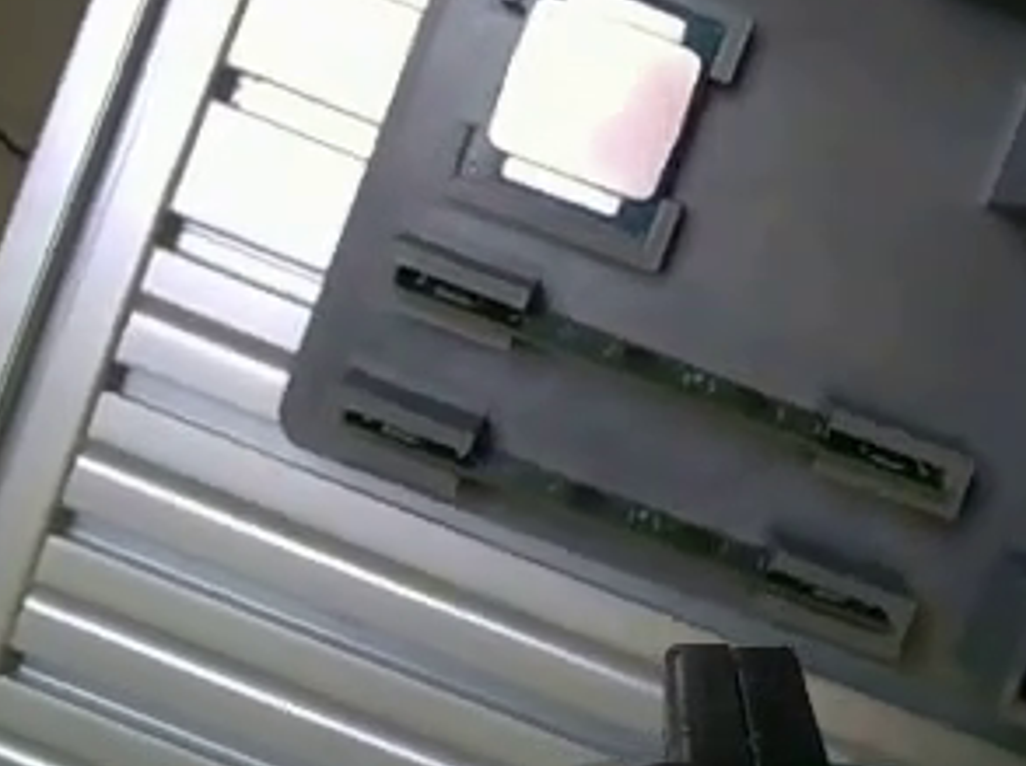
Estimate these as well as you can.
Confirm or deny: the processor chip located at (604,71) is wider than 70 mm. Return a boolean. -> False
